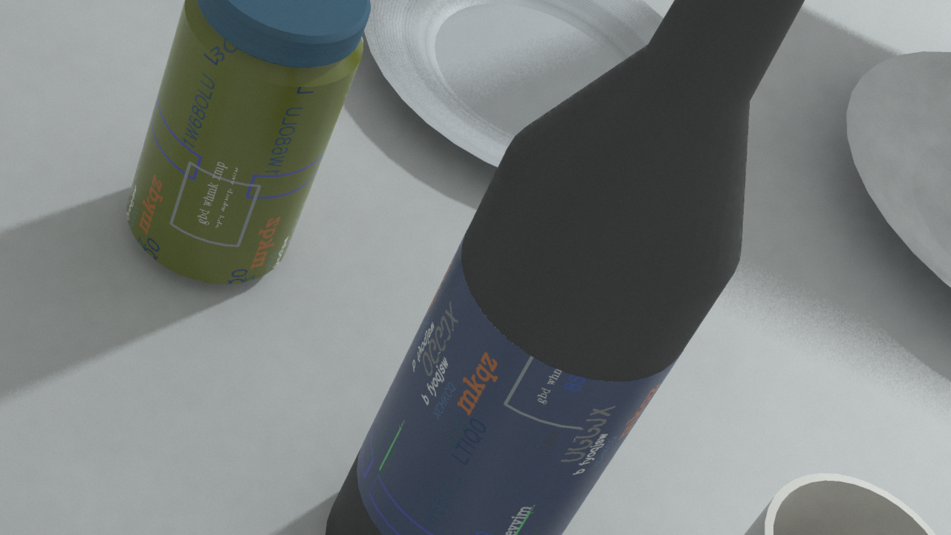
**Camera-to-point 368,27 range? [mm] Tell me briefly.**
It's roughly 801 millimeters from the lens.

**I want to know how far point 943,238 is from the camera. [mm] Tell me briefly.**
863 millimeters.

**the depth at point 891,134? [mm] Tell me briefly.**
Somewhere near 899 millimeters.

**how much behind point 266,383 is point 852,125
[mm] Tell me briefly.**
214 millimeters, approximately.

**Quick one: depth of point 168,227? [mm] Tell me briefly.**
The depth is 655 millimeters.

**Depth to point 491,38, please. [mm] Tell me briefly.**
848 millimeters or so.

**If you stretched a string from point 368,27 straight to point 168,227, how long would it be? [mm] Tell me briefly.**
It's about 188 millimeters.

